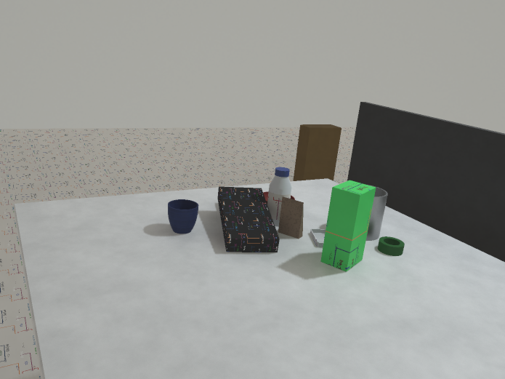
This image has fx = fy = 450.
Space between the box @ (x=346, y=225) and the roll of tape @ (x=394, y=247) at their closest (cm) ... 6.3
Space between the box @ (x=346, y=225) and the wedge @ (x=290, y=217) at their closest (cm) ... 8.2
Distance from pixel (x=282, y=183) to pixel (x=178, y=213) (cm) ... 22.2
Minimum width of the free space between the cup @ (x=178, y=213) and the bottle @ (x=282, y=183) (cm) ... 15.5
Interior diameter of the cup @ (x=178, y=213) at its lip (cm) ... 5.4
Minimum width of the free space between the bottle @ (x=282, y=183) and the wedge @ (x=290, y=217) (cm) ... 1.6
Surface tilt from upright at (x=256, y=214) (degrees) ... 81
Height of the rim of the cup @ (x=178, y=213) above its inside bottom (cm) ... 4.7
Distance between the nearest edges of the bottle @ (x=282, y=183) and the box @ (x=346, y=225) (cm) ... 14.1
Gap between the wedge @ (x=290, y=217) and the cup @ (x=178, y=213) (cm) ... 16.4
